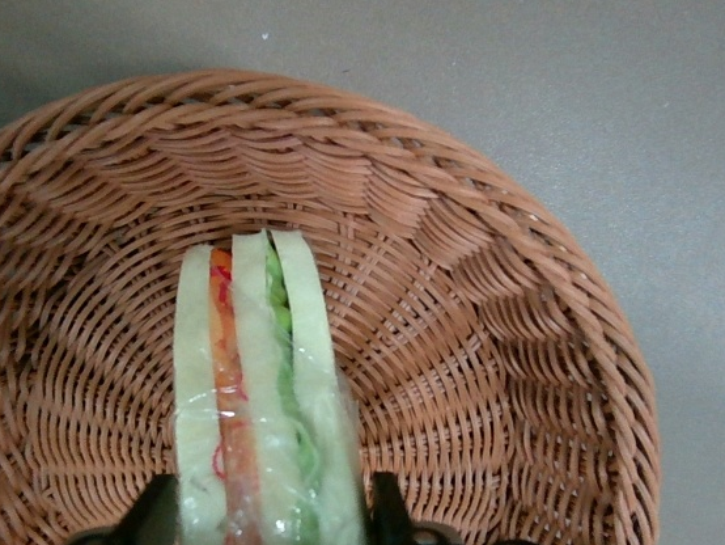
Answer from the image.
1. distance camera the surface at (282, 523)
12.5 cm
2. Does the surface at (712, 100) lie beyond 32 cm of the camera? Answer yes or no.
no
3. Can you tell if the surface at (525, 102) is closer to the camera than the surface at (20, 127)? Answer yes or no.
no
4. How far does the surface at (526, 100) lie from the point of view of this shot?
20.1 cm
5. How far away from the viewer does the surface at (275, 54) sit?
19.8 cm
